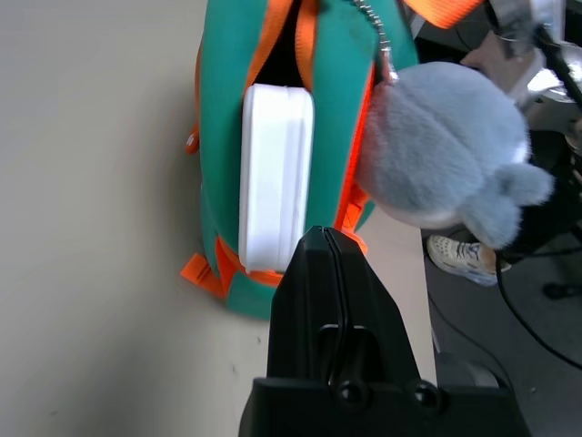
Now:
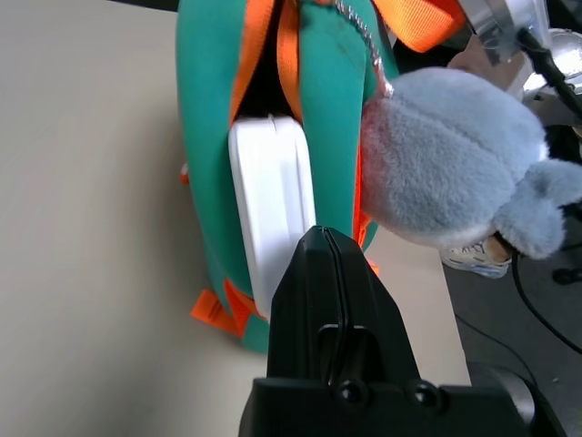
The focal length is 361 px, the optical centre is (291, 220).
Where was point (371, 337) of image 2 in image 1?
on the gripper
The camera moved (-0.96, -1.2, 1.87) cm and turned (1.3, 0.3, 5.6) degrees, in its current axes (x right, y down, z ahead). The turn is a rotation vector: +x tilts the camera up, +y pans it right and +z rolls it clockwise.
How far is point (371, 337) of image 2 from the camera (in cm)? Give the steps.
Match in image 1: it moves with the camera, so can't triangulate
Depth ≈ 8.0 cm
